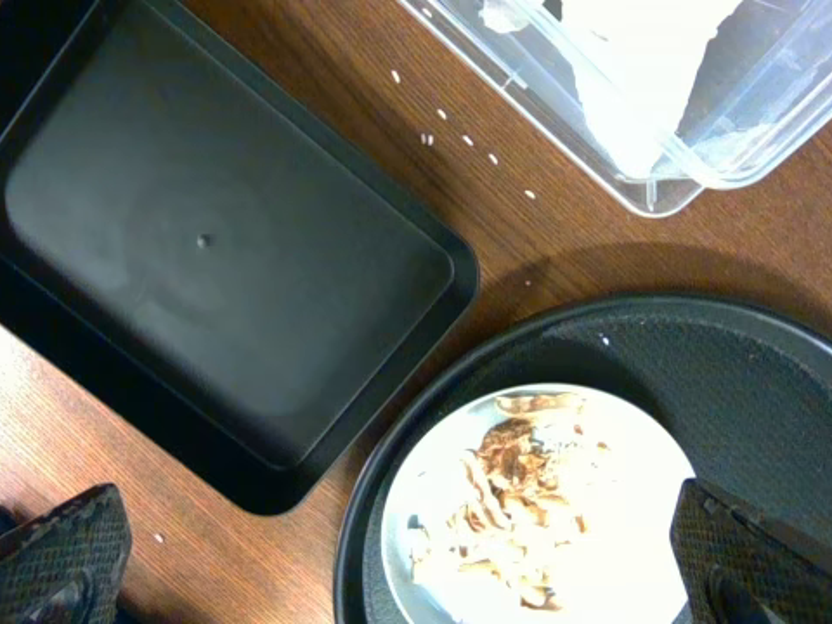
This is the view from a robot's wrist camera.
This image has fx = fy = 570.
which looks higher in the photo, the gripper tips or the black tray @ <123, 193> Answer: the black tray @ <123, 193>
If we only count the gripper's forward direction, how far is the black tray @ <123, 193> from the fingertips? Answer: ~24.9cm
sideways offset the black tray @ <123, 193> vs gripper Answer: 16.2cm left
